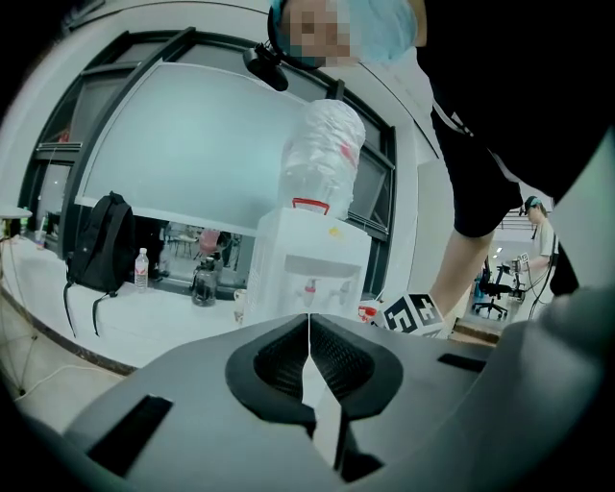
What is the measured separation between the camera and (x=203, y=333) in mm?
471

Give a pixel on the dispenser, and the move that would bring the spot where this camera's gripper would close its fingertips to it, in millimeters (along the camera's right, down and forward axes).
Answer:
[309, 270], offset (-4, 14, 253)

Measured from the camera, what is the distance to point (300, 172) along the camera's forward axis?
0.426 metres

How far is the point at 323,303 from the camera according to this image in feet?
1.326

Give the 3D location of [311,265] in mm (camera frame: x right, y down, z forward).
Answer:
(9, 55, 363)

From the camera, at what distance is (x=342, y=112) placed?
39.1 centimetres

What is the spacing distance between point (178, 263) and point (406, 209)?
2.080m

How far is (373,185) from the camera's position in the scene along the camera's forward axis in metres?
1.471

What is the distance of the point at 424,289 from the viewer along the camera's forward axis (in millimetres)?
1098

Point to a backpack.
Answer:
(101,255)

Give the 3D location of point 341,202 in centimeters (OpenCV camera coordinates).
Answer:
(11.0, -13.8, 46.1)

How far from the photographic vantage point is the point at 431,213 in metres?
1.131

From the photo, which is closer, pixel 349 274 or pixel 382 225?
pixel 349 274

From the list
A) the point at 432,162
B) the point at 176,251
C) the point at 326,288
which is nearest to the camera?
the point at 326,288

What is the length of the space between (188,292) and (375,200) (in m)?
1.845

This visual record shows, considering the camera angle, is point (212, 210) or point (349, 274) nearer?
point (349, 274)

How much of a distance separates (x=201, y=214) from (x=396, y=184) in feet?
6.275

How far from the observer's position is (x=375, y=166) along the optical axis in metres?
1.461

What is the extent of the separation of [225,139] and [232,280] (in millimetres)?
1007
